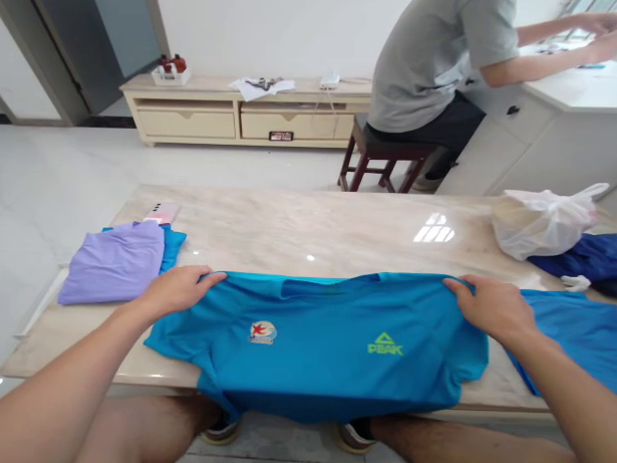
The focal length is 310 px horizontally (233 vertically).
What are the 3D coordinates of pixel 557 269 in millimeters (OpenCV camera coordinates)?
(519, 114, 734)

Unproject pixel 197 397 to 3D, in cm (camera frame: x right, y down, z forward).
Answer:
(-18.8, 37.7, 47.1)

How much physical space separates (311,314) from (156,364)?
0.908 feet

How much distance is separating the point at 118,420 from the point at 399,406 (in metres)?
0.411

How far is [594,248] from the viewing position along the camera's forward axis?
75.0cm

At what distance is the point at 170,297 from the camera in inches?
14.67

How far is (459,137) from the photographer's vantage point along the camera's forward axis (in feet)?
4.336

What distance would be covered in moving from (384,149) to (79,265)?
1.295 meters

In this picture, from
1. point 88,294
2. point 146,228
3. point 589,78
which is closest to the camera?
point 88,294

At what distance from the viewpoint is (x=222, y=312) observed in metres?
0.497

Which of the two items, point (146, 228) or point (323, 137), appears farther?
point (323, 137)

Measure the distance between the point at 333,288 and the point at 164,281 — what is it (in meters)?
0.271

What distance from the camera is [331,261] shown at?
2.291 ft

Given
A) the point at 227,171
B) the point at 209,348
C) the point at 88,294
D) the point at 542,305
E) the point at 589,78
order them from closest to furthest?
the point at 209,348 < the point at 88,294 < the point at 542,305 < the point at 589,78 < the point at 227,171

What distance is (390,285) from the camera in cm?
52.9

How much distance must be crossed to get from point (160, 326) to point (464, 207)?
0.901m

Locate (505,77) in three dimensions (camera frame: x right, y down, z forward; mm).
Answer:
(543, -567, 1055)

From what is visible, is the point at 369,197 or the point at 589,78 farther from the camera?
the point at 589,78

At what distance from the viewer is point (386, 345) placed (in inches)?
19.48

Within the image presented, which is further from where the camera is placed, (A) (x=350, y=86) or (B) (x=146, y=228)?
(A) (x=350, y=86)

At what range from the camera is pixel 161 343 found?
0.467m

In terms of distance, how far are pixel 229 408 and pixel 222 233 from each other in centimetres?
48.4

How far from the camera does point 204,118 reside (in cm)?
192.0
